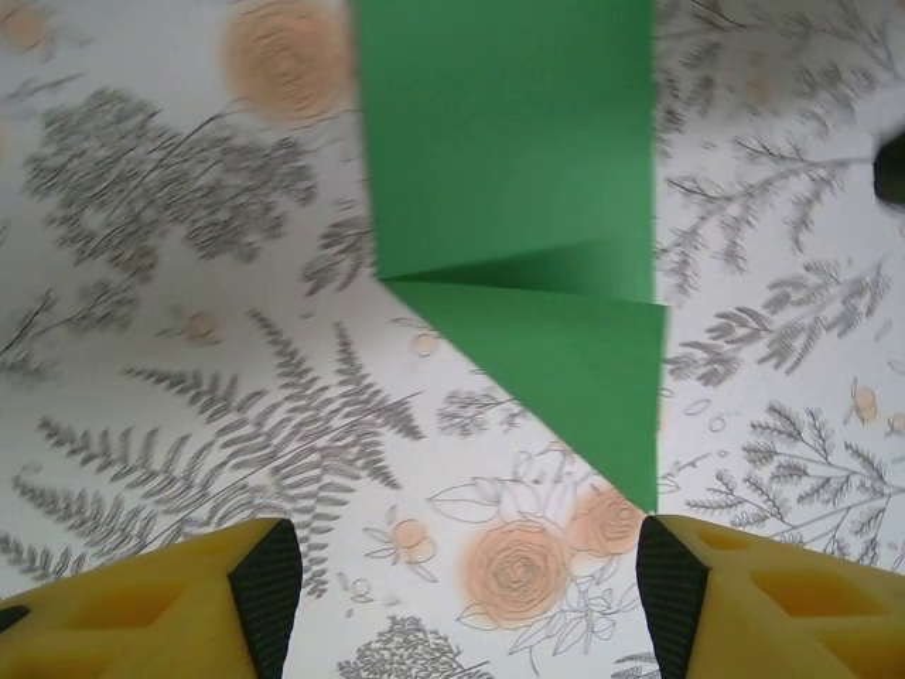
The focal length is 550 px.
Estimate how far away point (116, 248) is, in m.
0.173
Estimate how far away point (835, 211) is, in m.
0.221
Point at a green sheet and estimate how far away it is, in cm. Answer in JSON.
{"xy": [506, 106], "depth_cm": 19.5}
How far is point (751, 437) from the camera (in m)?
0.218
